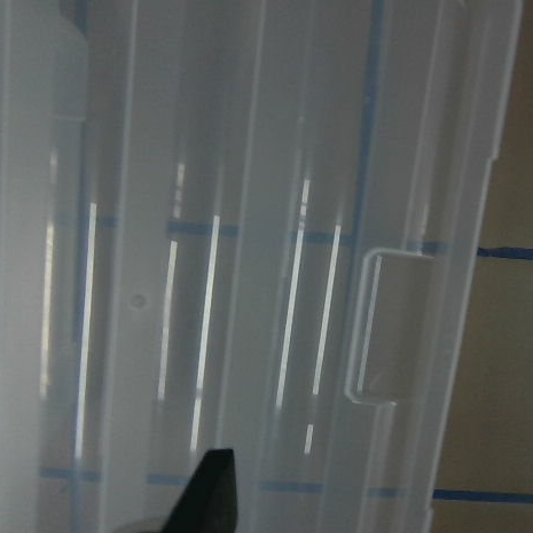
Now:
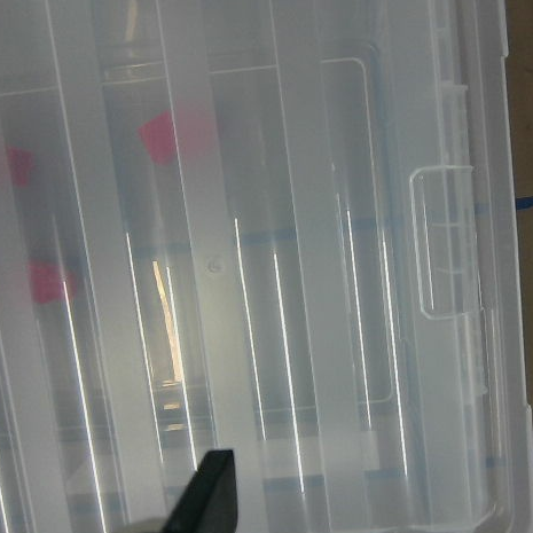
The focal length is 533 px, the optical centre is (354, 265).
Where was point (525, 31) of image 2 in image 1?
[233, 50]
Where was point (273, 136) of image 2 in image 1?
out of view
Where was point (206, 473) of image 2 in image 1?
on the gripper
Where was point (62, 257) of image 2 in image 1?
out of view
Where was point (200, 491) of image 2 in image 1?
on the gripper
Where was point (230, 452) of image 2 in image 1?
on the gripper
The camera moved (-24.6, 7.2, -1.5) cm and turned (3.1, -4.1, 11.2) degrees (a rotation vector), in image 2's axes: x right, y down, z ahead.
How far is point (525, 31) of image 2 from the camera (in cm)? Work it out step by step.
In image 1: (233, 50)
Lens distortion: small
With the camera's turn undone = (233, 50) rotated by (-3.1, 4.1, -11.2) degrees = (239, 109)
Disparity in x = 239 - 525 = -286 px
Pixels from centre = 239 - 354 = -115 px
Depth = (focal length * move right - pixels from centre * move ahead) / disparity = (533 * (-24.6) - (-115) * (-1.5)) / (-286) = (-13111.8 - 172.5) / (-286) = -13284.3 / (-286) = 46.4 cm
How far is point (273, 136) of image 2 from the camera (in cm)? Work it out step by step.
In image 1: out of view, so can't triangulate
Depth by eye ≈ 36.9 cm
